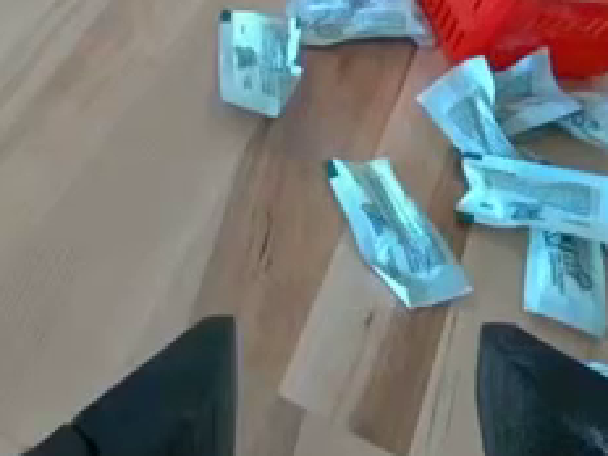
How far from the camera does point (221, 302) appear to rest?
0.860ft

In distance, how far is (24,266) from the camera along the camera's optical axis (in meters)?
0.25

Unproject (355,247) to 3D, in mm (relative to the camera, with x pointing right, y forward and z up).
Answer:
(17, 293, -7)

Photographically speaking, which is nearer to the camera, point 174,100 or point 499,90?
point 174,100

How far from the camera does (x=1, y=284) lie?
0.24 meters

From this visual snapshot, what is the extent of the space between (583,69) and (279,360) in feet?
0.72

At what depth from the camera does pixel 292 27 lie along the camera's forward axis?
340 mm

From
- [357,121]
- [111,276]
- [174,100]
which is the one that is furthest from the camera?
[357,121]

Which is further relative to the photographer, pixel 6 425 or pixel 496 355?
pixel 6 425

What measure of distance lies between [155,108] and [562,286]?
160mm

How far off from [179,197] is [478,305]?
0.361 ft

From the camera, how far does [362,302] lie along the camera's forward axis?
28.2cm

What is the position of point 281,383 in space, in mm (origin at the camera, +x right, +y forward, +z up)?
(-7, 254, -47)

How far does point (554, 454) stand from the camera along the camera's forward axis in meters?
0.09

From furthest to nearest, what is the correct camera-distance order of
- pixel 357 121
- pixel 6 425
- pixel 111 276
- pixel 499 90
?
pixel 499 90, pixel 357 121, pixel 111 276, pixel 6 425

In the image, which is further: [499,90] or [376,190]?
[499,90]

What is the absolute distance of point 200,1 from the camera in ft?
1.11

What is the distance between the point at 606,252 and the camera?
0.34 m

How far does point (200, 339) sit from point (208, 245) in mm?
175

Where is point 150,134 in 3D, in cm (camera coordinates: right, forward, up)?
(-5.3, 29.0, 3.2)

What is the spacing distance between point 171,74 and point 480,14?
0.417 ft

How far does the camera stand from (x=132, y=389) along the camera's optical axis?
0.275ft

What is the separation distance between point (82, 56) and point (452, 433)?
180 millimetres
